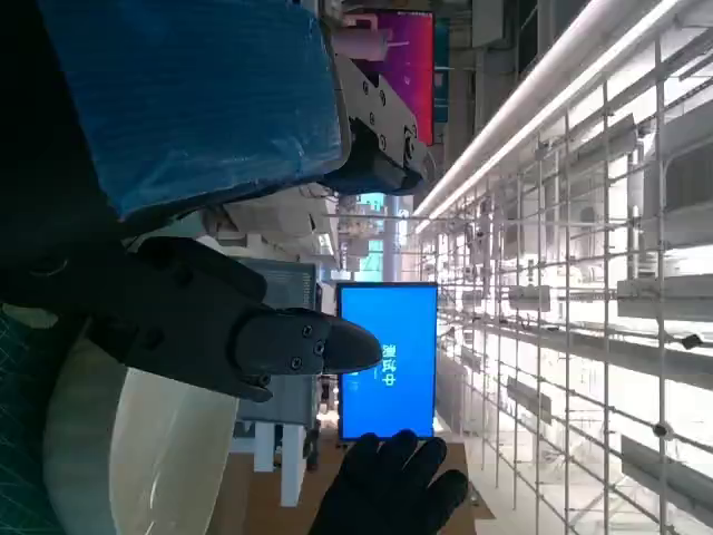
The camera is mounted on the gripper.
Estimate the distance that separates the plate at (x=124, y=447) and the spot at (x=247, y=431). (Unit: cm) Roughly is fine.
122 centimeters.
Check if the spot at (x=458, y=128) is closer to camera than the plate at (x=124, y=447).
No.
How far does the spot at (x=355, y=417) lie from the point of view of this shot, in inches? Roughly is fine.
62 inches.
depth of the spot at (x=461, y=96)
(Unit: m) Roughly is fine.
5.11 meters.
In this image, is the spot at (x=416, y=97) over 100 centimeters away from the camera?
Yes.
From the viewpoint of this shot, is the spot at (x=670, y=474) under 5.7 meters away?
Yes.
